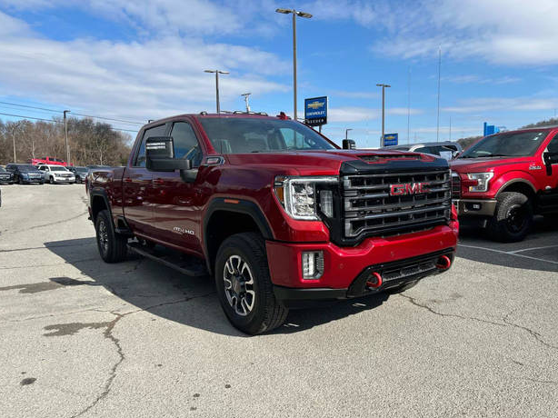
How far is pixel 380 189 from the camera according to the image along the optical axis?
3447 mm

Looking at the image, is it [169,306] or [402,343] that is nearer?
[402,343]

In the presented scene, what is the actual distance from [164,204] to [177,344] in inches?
69.8

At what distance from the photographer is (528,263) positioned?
234 inches

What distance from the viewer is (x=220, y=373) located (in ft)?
10.3

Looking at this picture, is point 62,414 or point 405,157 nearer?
point 62,414

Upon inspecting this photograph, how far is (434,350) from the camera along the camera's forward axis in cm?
338

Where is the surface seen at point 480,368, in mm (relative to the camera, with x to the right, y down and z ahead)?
(1391, 1102, 3077)

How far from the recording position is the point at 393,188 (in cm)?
352

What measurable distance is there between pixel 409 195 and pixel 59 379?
9.72ft

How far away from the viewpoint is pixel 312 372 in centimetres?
311

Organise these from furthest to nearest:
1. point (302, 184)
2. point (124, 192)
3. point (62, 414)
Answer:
point (124, 192), point (302, 184), point (62, 414)

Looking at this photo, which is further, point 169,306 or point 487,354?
point 169,306

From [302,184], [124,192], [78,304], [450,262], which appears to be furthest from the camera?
[124,192]

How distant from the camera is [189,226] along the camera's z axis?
14.6 ft

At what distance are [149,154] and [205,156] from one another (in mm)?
536

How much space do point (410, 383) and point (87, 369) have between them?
89.0 inches

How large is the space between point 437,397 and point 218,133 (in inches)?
121

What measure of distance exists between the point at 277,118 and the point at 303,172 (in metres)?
2.22

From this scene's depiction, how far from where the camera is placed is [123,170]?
6.17 metres

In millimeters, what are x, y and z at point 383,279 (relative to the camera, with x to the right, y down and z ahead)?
(800, 541, 3430)

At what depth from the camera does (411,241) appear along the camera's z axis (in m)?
3.56

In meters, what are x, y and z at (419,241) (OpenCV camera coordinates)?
(1.14, 0.26, 3.63)
